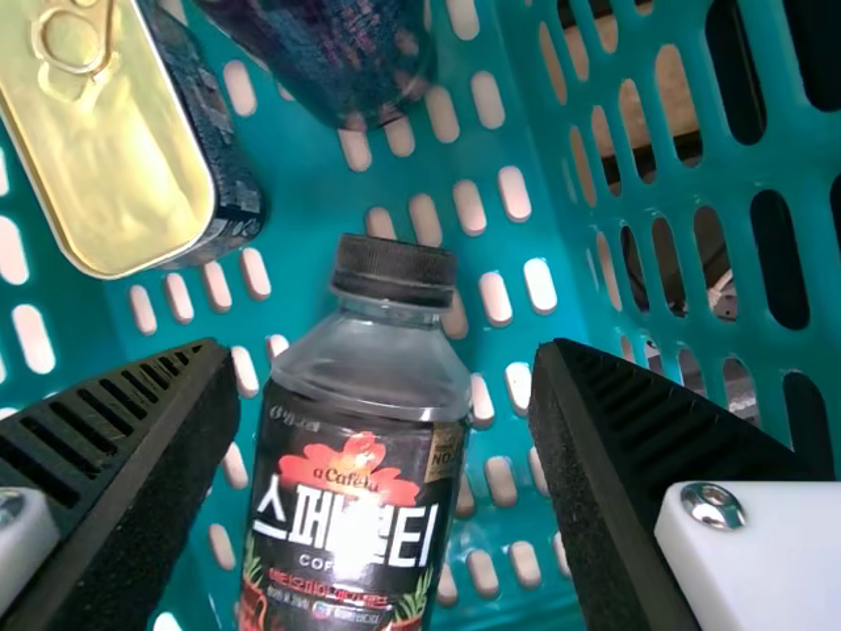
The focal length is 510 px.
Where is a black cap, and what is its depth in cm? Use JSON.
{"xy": [375, 268], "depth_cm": 15.4}
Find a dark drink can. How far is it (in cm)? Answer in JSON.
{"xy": [355, 59], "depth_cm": 13.1}
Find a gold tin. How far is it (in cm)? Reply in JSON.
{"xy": [95, 117], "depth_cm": 16.0}
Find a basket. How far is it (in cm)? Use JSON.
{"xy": [494, 174], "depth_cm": 19.8}
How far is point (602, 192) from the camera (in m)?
0.153
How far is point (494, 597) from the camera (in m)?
0.216
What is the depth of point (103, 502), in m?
0.071
